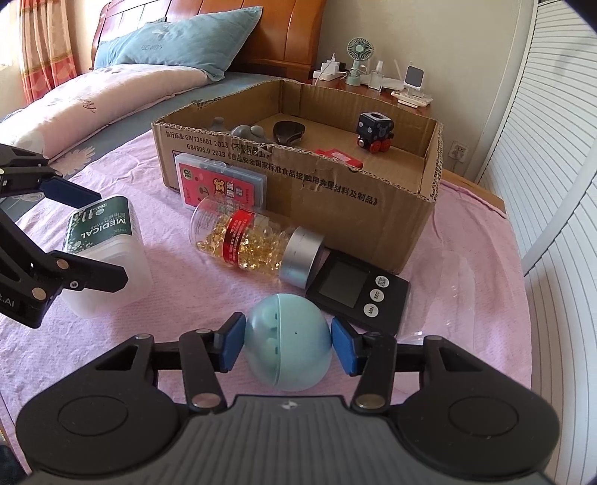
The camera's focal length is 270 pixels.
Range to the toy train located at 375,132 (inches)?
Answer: Somewhere near 12.0 inches.
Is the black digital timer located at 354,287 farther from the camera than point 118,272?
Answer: Yes.
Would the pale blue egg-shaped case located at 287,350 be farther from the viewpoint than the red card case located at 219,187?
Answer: No.
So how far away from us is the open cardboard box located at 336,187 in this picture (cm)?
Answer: 18.0 centimeters or so.
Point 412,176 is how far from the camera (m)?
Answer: It's roughly 0.302 meters from the lens.
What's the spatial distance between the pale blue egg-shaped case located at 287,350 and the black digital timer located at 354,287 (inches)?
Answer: Estimated: 3.6 inches.
